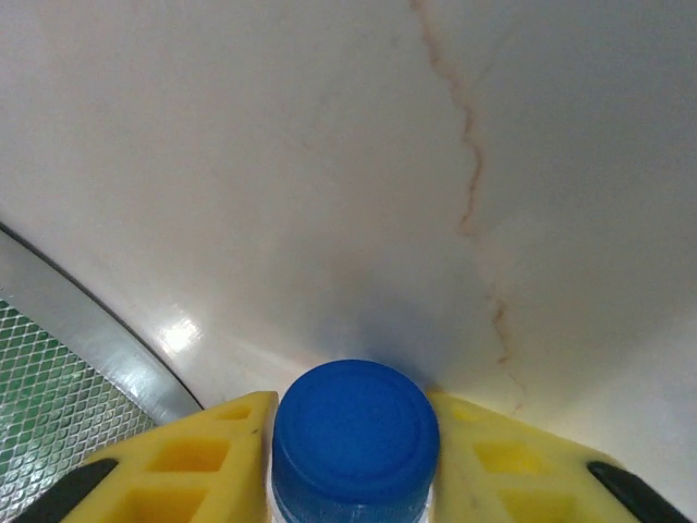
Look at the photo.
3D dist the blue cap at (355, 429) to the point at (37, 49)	8.5 cm
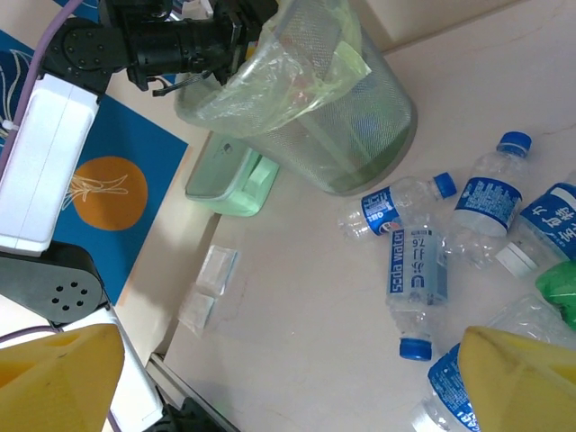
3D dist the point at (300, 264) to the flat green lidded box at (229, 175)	24.8 cm
